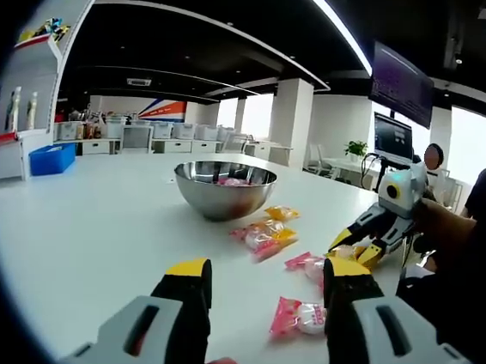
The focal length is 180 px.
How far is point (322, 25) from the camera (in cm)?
205.6
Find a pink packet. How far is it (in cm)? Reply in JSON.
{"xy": [298, 318], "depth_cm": 12.4}
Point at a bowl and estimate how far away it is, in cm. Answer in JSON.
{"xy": [225, 190], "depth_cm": 25.5}
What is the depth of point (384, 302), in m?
0.048
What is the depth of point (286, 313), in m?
0.132
